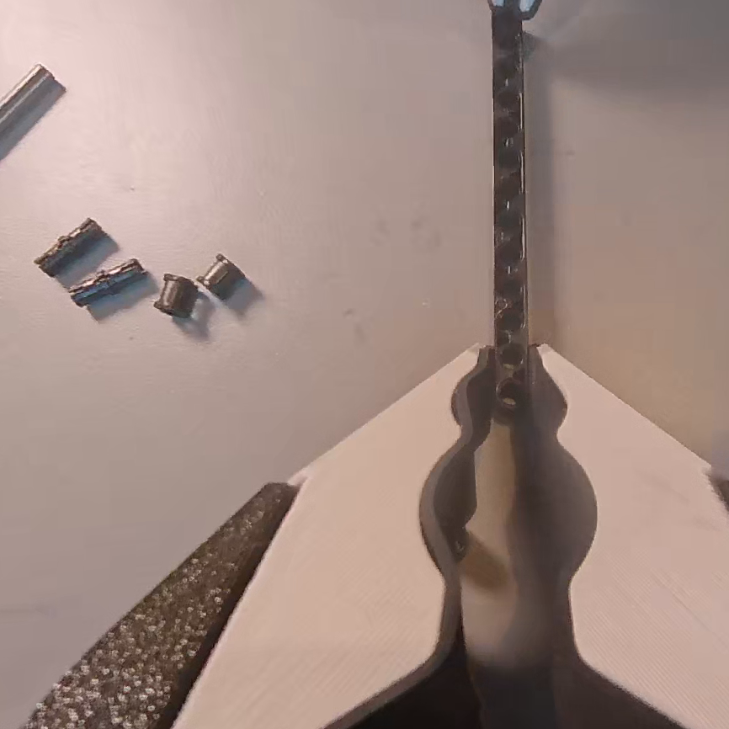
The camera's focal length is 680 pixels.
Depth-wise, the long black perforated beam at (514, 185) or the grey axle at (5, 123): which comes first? long black perforated beam
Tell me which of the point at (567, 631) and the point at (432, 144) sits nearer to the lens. point at (567, 631)
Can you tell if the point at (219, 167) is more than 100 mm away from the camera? Yes.
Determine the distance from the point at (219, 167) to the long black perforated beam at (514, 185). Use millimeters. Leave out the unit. 73
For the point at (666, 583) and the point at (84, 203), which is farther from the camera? point at (84, 203)
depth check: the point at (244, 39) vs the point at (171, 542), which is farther point at (244, 39)
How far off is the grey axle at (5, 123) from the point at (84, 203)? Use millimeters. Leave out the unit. 29
